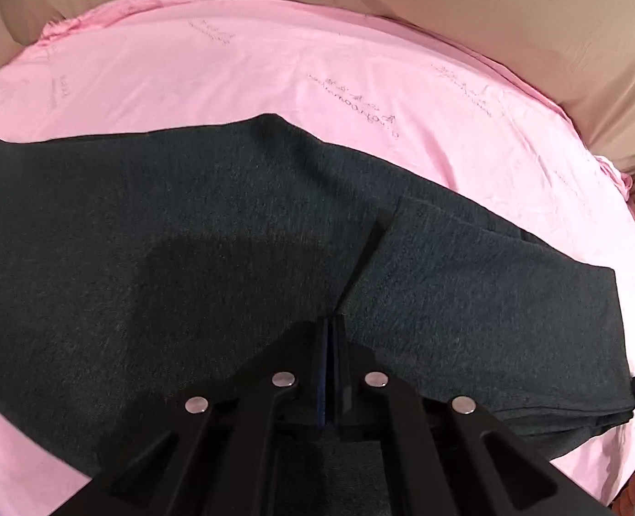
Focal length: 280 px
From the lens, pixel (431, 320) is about 15.1 centimeters away.
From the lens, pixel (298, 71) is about 24.5 centimeters away.
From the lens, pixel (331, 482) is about 10.9 centimeters away.
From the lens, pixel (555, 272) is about 18.3 centimeters away.
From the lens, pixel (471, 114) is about 27.8 centimeters away.
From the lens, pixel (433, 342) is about 14.6 centimeters away.
